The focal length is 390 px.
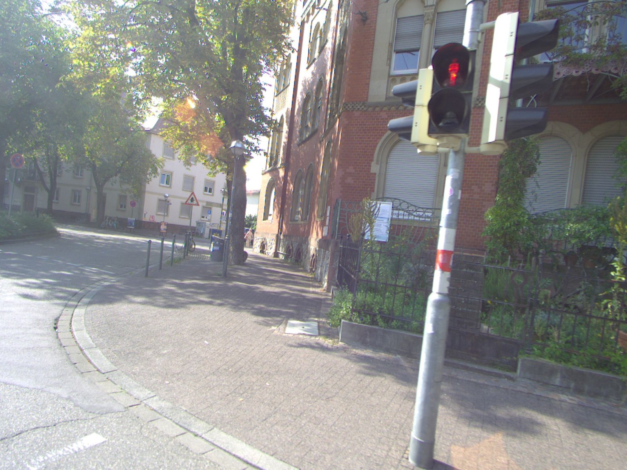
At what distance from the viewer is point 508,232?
25.4 ft

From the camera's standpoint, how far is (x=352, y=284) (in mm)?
6756

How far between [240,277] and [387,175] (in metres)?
5.13

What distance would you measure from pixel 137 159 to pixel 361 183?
28813 millimetres

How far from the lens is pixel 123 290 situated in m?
7.85

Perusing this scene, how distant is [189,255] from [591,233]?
14.9 meters

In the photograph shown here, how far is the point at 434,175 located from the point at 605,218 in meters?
4.27

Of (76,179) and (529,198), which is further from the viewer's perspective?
(76,179)

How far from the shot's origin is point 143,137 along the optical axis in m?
37.7

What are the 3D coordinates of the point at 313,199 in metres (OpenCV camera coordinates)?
(-0.03, -1.51, 17.04)

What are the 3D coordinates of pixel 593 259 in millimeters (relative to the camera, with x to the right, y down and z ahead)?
(5383, 460, 7779)

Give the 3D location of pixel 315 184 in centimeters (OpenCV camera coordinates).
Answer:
(5, -212, 1703)

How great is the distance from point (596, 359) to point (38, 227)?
21.3 metres

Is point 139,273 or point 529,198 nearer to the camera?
point 529,198

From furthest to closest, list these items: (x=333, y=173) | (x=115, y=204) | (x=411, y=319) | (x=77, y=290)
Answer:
(x=115, y=204)
(x=333, y=173)
(x=77, y=290)
(x=411, y=319)

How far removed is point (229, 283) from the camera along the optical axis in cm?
982

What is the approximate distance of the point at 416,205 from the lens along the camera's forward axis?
436 inches

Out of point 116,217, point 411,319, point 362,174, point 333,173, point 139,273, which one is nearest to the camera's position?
point 411,319

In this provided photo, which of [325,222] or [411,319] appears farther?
[325,222]

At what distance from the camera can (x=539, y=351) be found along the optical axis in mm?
4876

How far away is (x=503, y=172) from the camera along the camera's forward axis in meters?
8.51

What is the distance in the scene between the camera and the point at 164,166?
4129cm

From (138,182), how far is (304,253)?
26404 mm
